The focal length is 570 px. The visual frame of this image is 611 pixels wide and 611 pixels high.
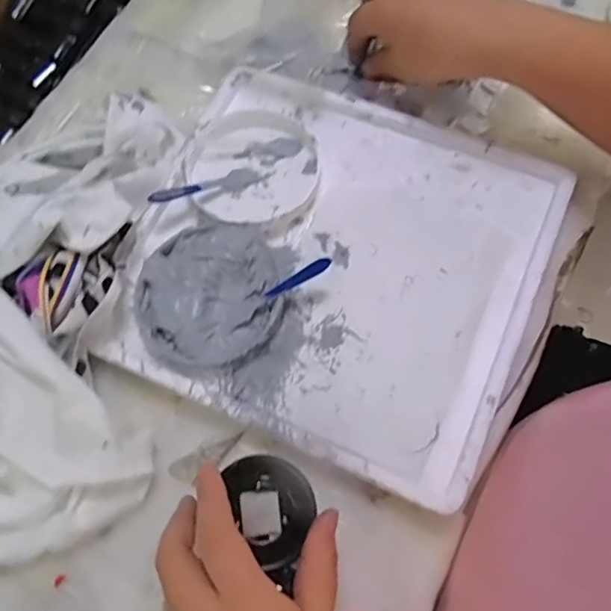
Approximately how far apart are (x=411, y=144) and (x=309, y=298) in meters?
0.14

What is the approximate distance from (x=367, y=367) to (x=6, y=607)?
0.26 m

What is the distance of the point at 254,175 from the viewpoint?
0.42 m

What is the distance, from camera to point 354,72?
471 millimetres

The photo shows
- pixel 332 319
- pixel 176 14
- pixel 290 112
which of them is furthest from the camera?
pixel 176 14

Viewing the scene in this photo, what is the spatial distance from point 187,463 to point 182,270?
12.7cm

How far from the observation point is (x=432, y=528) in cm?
34.5

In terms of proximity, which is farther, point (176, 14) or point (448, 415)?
point (176, 14)

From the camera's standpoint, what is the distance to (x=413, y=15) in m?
0.38

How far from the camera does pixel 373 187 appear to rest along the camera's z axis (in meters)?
0.41

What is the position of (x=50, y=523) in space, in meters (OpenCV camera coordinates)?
(-0.157, 0.134, 0.349)

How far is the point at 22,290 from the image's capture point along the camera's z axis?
36.3cm

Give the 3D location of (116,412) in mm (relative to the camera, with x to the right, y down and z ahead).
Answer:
(-125, 71, 378)

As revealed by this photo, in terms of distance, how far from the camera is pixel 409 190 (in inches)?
16.20

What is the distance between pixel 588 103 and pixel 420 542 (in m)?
0.29

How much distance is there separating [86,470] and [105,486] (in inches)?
0.59

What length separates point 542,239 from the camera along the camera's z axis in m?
0.39

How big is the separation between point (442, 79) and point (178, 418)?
0.967 feet

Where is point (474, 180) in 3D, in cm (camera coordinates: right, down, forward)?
(12.3, -9.1, 41.2)

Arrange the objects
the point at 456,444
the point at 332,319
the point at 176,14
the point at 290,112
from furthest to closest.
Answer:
the point at 176,14, the point at 290,112, the point at 332,319, the point at 456,444

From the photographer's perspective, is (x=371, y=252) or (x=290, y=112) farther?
(x=290, y=112)

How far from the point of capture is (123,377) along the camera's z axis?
38.5 cm

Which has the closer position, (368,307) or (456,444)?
(456,444)
